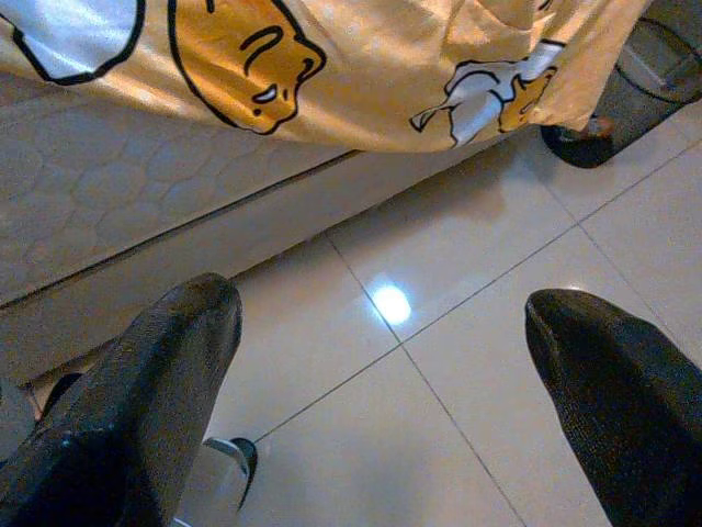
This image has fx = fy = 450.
The range from the camera to the spot at <612, 148> is 40.7 inches.
Along the camera's viewing axis, the spot at <234, 53> is 13.7 inches out.
The estimated depth of the spot at <659, 189> from the camera is 41.8 inches.
Of the spot at <542, 201> and the spot at <627, 439>, the shallower in depth is the spot at <627, 439>.
The spot at <608, 134> has a depth from the camera of 39.5 inches.
Along the camera's viewing axis, the spot at <603, 445> is 3.0 inches out.
